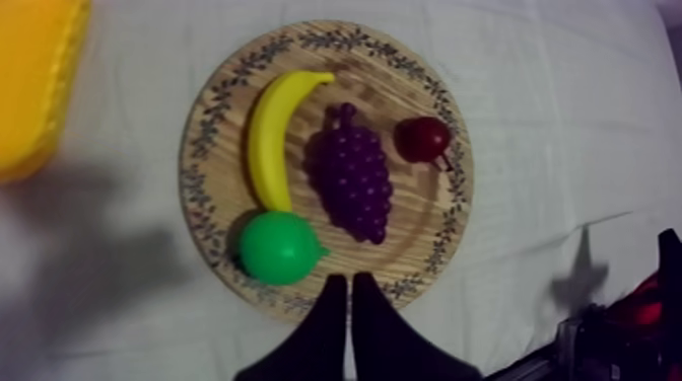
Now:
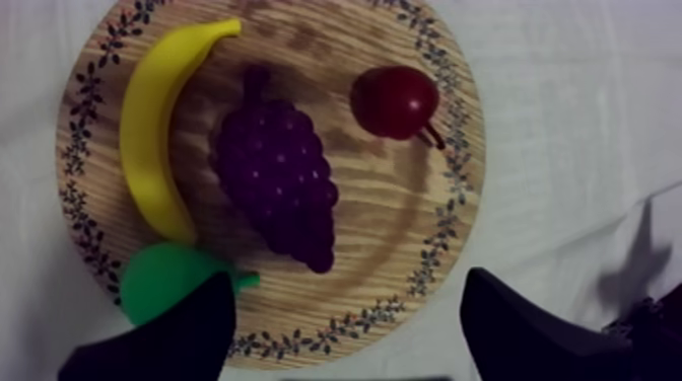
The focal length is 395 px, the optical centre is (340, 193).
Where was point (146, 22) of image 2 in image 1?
[269, 62]
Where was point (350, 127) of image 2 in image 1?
[392, 154]
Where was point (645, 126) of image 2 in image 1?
[581, 171]
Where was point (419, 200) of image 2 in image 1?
[432, 206]
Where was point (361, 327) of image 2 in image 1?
[394, 295]
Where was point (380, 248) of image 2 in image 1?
[406, 238]
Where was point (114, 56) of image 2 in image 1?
[243, 79]
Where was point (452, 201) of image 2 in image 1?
[453, 208]
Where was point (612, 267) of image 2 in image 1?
[561, 274]
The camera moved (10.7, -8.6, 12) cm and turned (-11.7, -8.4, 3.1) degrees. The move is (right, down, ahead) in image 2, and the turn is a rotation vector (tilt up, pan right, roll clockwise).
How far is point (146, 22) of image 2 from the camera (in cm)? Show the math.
Match in image 1: (269, 62)
Lens distortion: too large to triangulate
Depth by eye ≈ 23.2 cm
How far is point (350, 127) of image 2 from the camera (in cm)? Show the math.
Match in image 1: (392, 154)
Lens distortion: small
Corrected for the turn = (392, 154) rotated by (11.7, 8.4, -3.1) degrees = (452, 62)
Shift in x = 452 - 350 = 102 px
Pixels from centre = 452 - 340 = 112 px
Depth = (focal length * move right - pixels from centre * move ahead) / shift = (395 * 10.7 - 112 * 12) / 102 = (4226.5 - 1344) / 102 = 2882.5 / 102 = 28.3 cm
